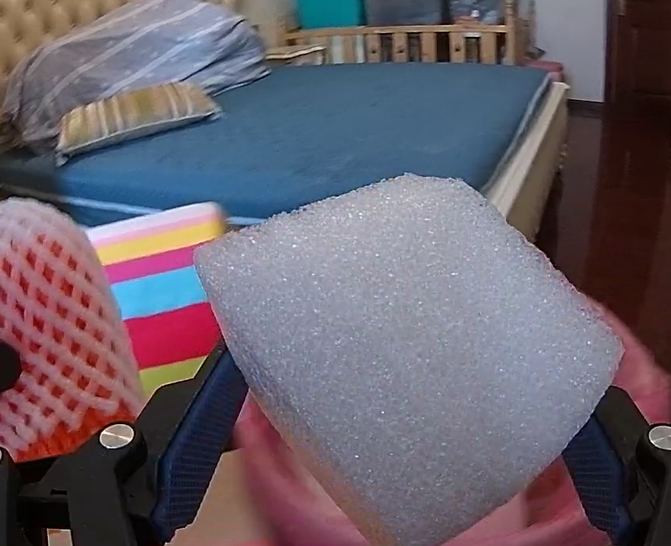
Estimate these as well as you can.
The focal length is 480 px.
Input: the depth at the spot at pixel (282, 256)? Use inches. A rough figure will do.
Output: approx. 3 inches
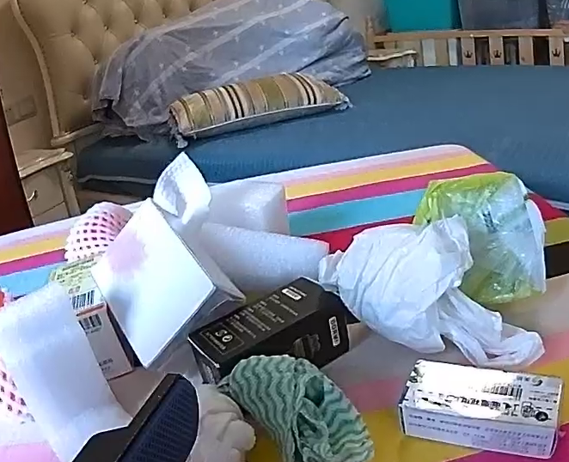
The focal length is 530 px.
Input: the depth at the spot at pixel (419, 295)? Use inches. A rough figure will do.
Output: approx. 11 inches
